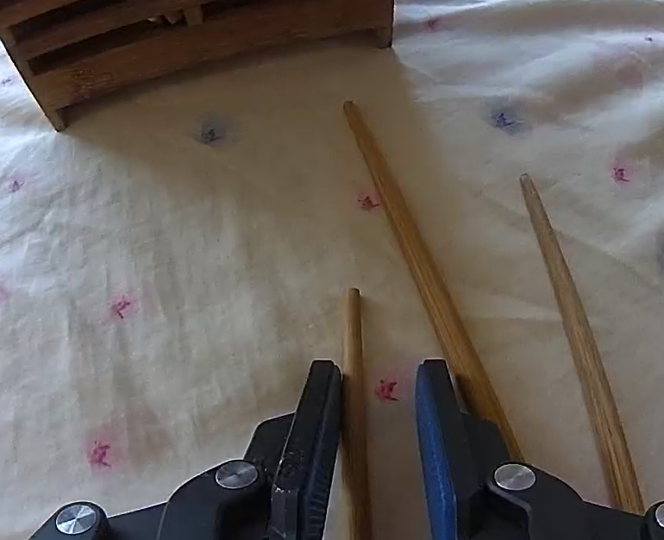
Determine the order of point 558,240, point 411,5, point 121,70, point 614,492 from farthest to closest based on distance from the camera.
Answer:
point 411,5 > point 121,70 > point 558,240 > point 614,492

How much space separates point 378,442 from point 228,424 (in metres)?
0.037

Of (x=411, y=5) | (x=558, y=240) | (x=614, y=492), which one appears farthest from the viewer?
(x=411, y=5)

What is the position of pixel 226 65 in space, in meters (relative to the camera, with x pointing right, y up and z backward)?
(-0.042, 0.079, -0.196)

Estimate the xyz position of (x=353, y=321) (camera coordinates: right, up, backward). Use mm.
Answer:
(5, -13, -139)

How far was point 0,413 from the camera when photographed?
5.16 inches

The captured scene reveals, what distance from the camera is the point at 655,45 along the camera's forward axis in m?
0.190

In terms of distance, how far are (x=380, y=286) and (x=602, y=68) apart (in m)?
0.133

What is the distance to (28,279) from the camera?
15.3 centimetres

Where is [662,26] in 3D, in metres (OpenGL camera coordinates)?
(0.155, 0.115, -0.197)

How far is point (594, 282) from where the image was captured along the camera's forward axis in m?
0.139

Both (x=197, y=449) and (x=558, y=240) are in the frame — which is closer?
(x=197, y=449)

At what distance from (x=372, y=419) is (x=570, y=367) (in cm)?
5.3

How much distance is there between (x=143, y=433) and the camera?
0.418ft

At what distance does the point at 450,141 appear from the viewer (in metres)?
0.168

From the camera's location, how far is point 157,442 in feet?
0.414

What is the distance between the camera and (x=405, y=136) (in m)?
0.171

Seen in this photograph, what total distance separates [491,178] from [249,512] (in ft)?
0.402

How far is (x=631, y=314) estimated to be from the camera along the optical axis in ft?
0.436

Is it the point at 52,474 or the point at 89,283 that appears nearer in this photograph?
the point at 52,474

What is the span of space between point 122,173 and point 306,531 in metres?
0.139

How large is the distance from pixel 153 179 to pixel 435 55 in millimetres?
114

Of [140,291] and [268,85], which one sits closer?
[140,291]
